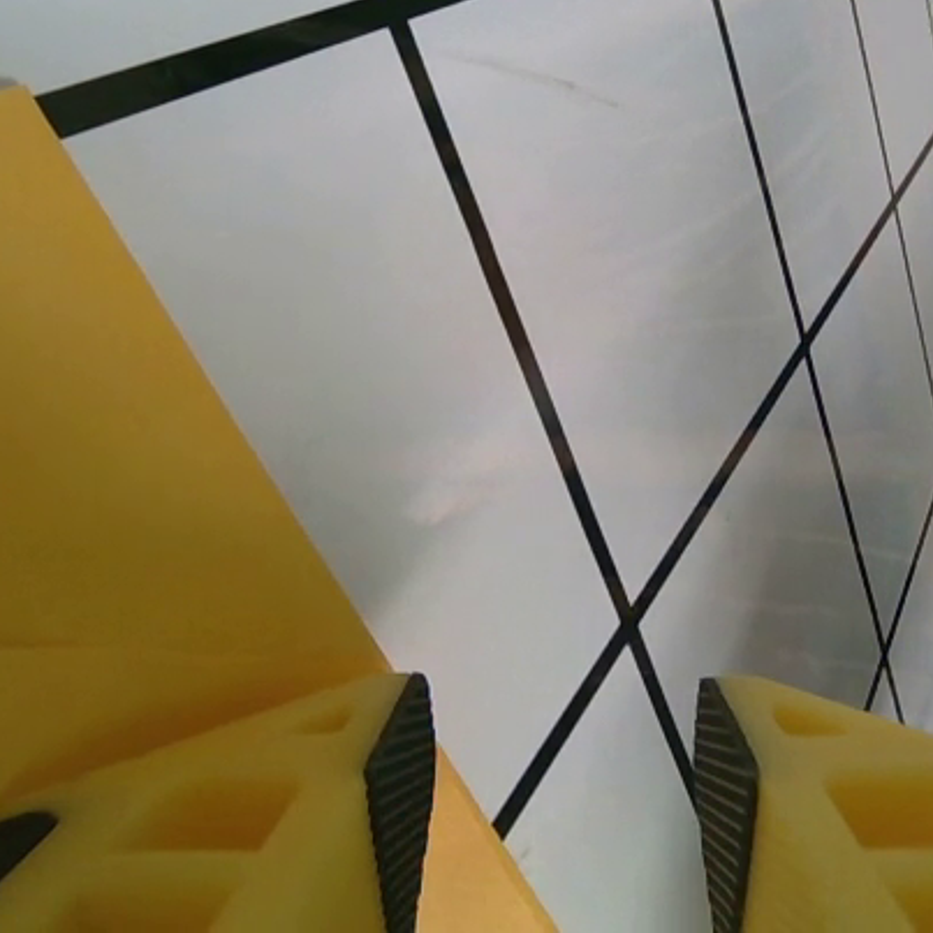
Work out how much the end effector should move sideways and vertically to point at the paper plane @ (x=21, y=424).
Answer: Left by 1.8 in, up by 1.4 in
